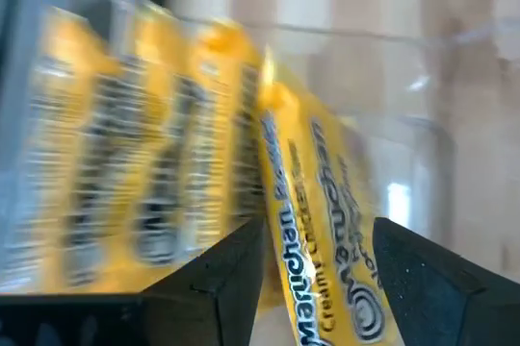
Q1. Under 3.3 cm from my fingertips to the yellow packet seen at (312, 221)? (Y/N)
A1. Y

